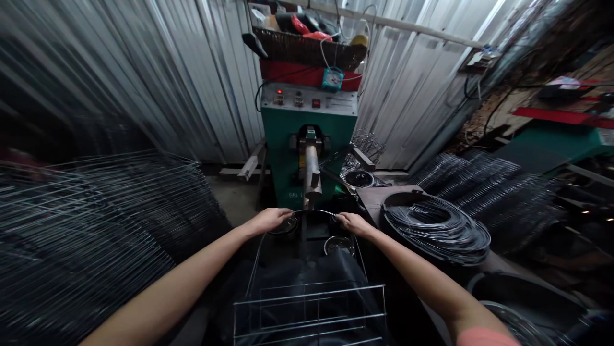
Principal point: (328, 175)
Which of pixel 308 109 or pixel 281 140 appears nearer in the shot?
pixel 308 109

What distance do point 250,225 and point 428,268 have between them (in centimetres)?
36.3

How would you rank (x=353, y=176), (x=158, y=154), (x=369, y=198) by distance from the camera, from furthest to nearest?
1. (x=353, y=176)
2. (x=369, y=198)
3. (x=158, y=154)

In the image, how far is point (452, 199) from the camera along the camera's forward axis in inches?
52.62

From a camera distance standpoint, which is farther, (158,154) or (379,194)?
(379,194)

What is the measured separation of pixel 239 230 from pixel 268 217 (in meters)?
0.060

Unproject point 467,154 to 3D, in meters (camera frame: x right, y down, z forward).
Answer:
(1.341, -0.273, 1.470)

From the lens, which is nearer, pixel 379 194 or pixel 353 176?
pixel 379 194

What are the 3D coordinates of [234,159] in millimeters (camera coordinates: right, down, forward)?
(-854, -196, 1380)

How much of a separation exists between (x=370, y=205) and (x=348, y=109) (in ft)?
1.930

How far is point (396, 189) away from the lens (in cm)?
97.1

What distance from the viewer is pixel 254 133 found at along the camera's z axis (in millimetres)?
1203

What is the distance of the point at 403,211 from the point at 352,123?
573 mm

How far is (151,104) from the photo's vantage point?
95.8 cm

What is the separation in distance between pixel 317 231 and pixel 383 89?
139.9 centimetres

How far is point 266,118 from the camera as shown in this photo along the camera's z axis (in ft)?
1.813

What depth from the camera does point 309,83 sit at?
21.89 inches

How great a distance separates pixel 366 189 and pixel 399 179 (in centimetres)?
116.7

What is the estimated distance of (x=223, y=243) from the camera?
27.5 centimetres

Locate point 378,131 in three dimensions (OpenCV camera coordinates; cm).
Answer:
(43.2, -51.5, 131.7)

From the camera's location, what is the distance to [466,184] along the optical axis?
1.310 m

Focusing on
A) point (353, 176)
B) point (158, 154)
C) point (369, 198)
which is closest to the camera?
point (158, 154)

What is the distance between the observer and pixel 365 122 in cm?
123.6
